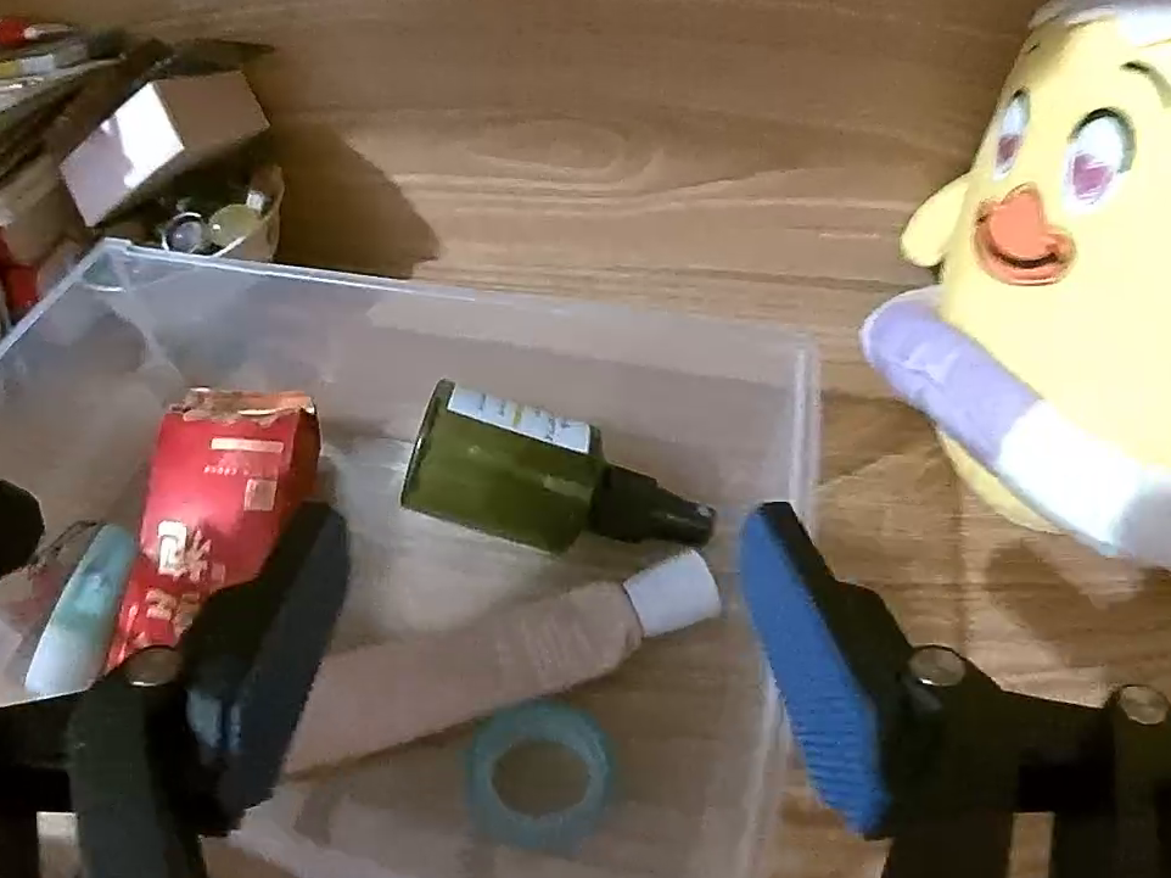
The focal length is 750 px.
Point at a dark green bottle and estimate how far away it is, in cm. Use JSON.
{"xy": [494, 465], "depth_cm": 21.2}
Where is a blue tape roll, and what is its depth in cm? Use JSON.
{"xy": [528, 723], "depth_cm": 17.7}
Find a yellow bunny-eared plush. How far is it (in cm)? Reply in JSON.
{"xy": [1137, 234], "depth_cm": 14.6}
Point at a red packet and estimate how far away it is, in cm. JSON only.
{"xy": [231, 476], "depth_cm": 23.2}
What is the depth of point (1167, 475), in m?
0.14
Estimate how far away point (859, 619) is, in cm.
8.4
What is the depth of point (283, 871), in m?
0.16
